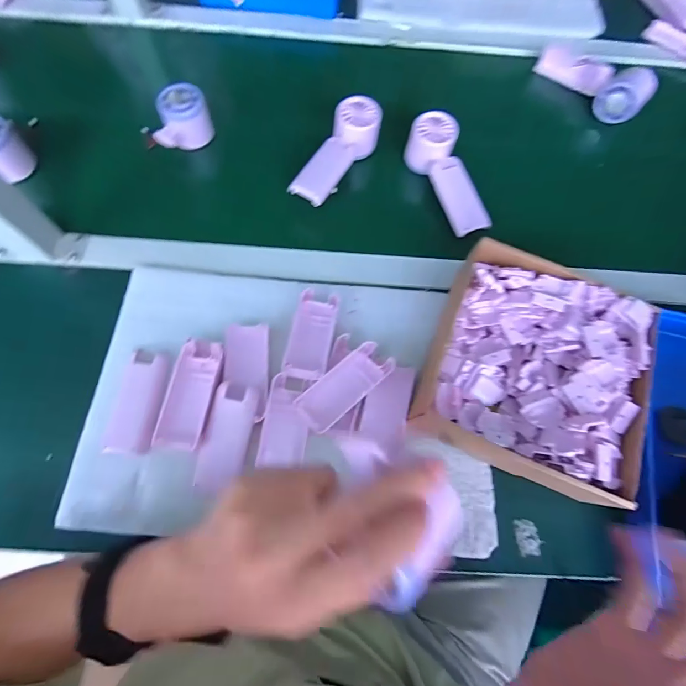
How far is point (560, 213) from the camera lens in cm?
110.7

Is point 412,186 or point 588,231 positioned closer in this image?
point 412,186

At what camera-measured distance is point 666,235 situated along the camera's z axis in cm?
87.6

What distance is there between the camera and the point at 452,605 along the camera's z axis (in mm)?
493

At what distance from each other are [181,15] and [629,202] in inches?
41.00

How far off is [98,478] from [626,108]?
2.674ft

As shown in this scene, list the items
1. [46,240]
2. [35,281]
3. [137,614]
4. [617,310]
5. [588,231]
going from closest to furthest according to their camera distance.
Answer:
[137,614] < [617,310] < [46,240] < [35,281] < [588,231]

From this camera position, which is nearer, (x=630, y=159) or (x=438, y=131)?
(x=438, y=131)

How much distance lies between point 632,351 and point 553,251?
88.1 centimetres

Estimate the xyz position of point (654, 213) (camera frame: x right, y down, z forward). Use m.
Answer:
(0.727, -0.304, 0.904)

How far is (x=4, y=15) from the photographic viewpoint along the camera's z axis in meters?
0.61

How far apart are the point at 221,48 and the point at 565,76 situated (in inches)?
23.13

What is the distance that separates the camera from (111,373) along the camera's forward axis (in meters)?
0.40

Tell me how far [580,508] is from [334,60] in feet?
2.88

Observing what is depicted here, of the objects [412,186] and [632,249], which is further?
[632,249]

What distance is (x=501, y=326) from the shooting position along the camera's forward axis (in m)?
0.41

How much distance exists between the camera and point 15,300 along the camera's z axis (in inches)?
21.26

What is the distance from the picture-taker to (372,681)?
0.37 m

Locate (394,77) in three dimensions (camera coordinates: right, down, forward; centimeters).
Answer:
(10.9, -55.7, 81.0)

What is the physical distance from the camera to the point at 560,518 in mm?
374

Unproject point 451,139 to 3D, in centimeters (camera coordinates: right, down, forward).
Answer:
(13.8, -25.8, 49.0)

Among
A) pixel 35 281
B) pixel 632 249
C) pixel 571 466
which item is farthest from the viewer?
pixel 632 249
